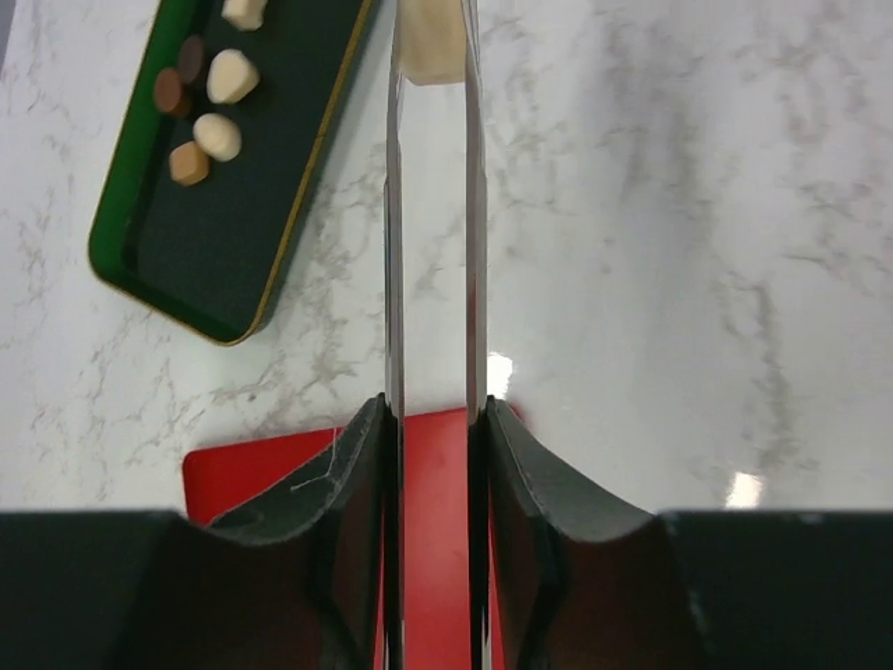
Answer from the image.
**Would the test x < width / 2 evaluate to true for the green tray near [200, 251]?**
yes

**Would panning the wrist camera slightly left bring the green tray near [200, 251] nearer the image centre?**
yes

